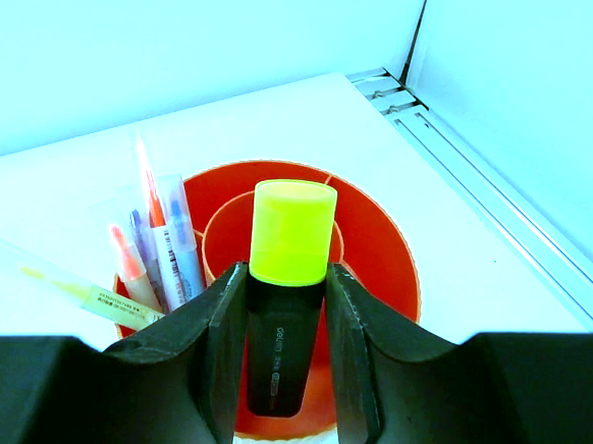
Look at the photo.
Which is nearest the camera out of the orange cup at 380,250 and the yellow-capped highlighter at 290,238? Should be the yellow-capped highlighter.
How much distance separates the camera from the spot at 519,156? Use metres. Estimated at 0.429 metres.
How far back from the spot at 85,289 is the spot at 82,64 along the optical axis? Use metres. Around 0.164 metres, I think.
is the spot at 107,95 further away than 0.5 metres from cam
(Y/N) N.
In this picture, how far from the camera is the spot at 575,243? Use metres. About 0.390 metres from the camera.
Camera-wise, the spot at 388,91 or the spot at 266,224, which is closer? The nearer one is the spot at 266,224.
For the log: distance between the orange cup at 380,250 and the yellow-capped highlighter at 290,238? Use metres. Just about 0.119 metres.
